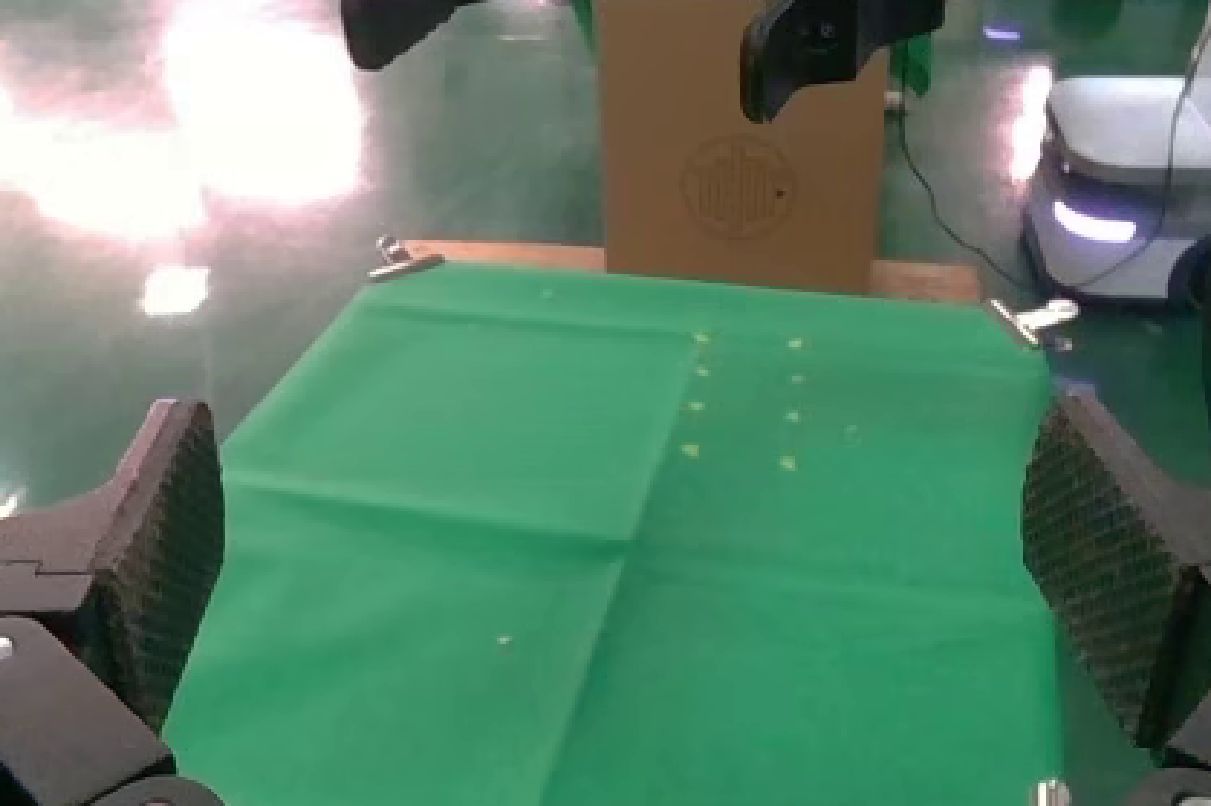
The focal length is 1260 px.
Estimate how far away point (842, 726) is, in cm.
70.6
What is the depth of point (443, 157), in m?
3.281
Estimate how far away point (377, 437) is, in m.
0.952
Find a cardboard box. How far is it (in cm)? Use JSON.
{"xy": [738, 197], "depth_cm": 183.0}
